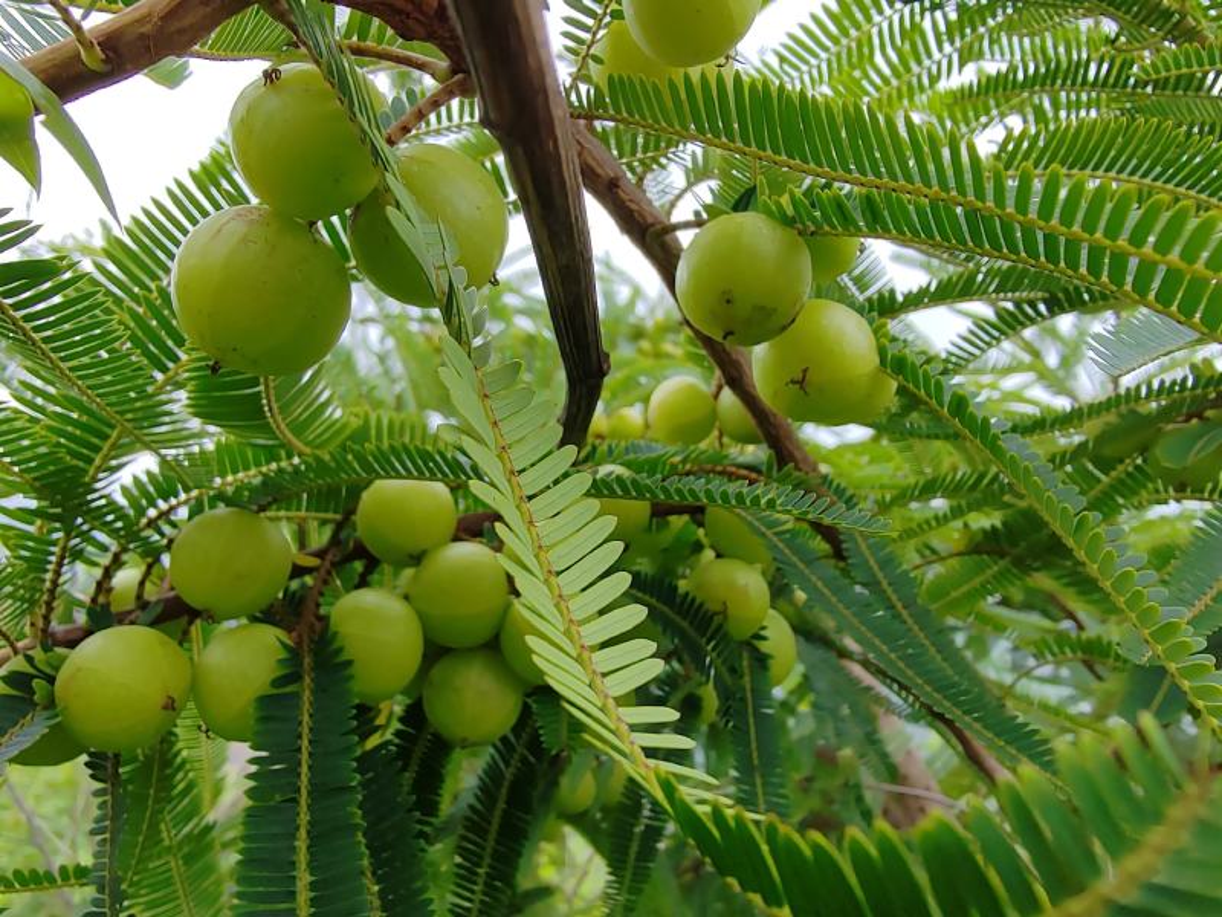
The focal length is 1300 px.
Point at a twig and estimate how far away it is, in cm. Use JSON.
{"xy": [428, 107], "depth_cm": 22.8}
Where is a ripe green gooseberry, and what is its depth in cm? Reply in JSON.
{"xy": [260, 292], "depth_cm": 23.0}
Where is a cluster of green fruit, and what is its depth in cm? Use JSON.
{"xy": [278, 251], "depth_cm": 23.1}
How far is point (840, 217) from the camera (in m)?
0.26
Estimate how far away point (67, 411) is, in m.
0.30
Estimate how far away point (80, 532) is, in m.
0.31
